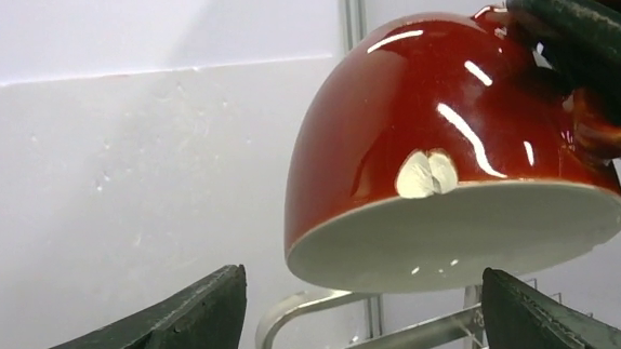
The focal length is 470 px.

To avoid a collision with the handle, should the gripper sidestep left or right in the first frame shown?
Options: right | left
left
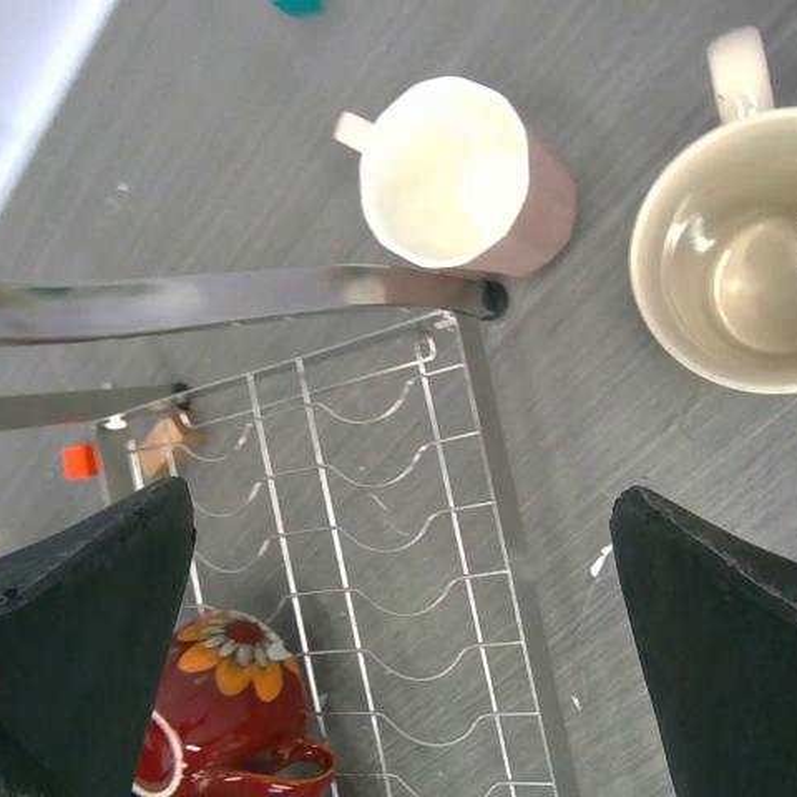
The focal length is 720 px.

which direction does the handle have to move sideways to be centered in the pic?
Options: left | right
left
